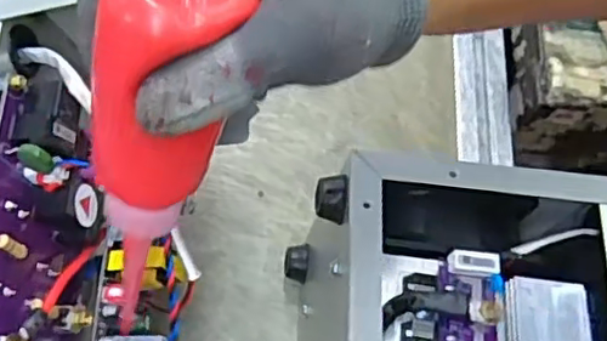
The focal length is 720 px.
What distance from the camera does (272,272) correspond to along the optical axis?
19.30 inches

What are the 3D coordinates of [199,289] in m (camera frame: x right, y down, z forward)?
(-0.070, 0.080, 0.477)

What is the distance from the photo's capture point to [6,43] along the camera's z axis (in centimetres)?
32.9

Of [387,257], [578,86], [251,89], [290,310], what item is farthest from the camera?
[578,86]

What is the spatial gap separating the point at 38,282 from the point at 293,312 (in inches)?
8.17

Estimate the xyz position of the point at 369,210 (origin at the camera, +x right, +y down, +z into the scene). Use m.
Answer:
(0.030, 0.019, 0.356)

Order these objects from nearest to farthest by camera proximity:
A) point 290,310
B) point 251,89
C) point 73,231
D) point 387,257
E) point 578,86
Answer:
point 251,89
point 73,231
point 387,257
point 290,310
point 578,86

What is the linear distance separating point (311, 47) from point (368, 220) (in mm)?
147

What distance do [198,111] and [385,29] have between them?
2.98 inches

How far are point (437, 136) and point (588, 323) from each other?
0.629ft

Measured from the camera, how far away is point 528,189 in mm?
370

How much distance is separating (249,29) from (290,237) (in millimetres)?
303

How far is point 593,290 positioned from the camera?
15.64 inches

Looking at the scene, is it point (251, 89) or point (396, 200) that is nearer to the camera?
point (251, 89)

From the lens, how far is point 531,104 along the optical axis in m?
0.566

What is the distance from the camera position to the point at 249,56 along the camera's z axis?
214mm

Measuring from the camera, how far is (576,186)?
0.376m

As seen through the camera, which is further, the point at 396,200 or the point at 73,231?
the point at 396,200

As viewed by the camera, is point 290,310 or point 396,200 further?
point 290,310

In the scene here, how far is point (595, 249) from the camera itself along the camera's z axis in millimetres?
393

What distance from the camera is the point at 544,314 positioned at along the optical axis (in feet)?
1.285

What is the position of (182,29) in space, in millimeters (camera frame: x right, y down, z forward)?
(-35, -41, 206)

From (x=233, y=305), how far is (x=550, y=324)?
7.50 inches
